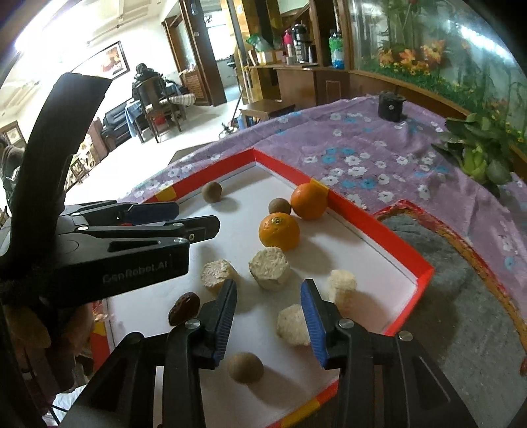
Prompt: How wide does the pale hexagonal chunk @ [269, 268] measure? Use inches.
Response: ~1.0 in

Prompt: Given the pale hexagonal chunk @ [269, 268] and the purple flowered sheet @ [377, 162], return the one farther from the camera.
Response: the purple flowered sheet

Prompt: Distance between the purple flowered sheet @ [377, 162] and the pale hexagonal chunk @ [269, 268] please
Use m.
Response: ~0.234 m

